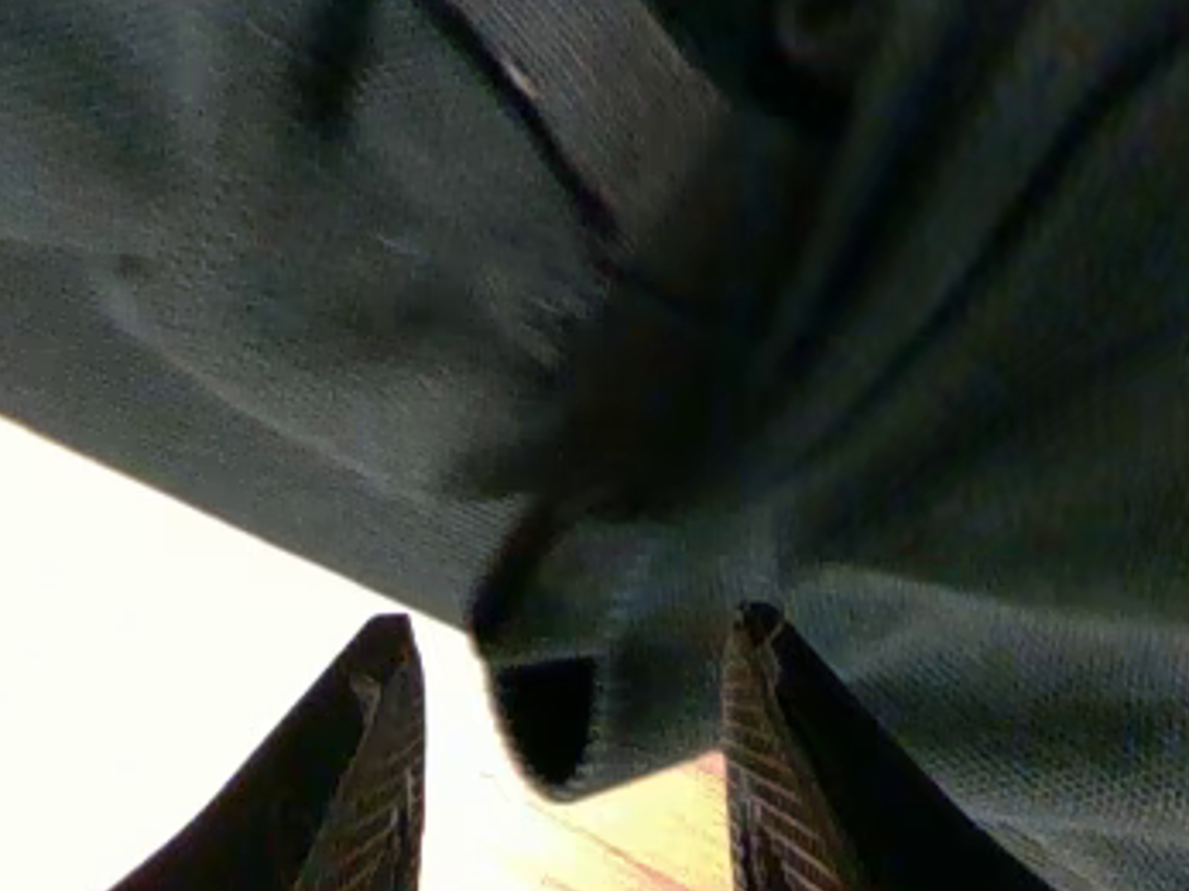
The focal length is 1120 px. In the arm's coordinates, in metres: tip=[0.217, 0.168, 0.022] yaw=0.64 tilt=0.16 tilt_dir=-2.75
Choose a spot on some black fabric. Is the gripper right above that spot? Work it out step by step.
Black fabric: pixel (268, 15)
Spot straight below the gripper: (590, 580)
Offset right in the picture ≈ -0.022 m
Offset up in the picture ≈ 0.055 m
Picture right, in the arm's axes = (cos(yaw), sin(yaw)) = (cos(0.64), sin(0.64)) = (0.802, 0.597)
Picture up, in the arm's axes = (-sin(yaw), cos(yaw)) = (-0.597, 0.802)
Move = offset right × picture right + offset up × picture up = -0.022 × (0.802, 0.597) + 0.055 × (-0.597, 0.802) = (-0.050, 0.031) m
New position = tip + move = (0.217, 0.168) + (-0.050, 0.031) = (0.167, 0.199) m
Distance to move = √((-0.050)² + 0.031²) = 0.059 m
Lined up (within 0.02 m)? 0.059 ≥ 0.02, so no
